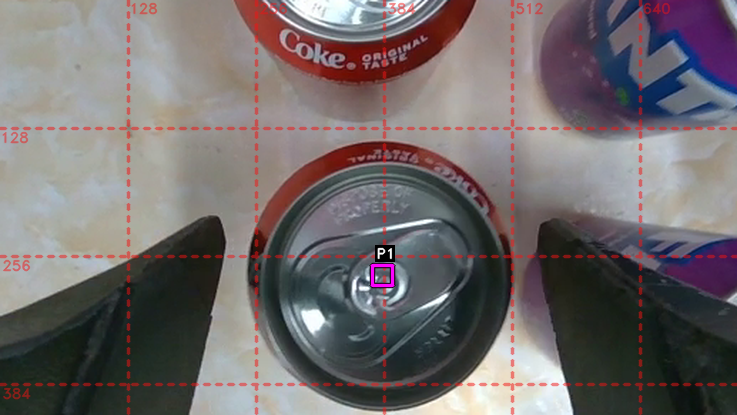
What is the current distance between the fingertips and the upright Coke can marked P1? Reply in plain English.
The straight-line distance between the gripper tips and the upright Coke can marked P1 is 2.7 cm.

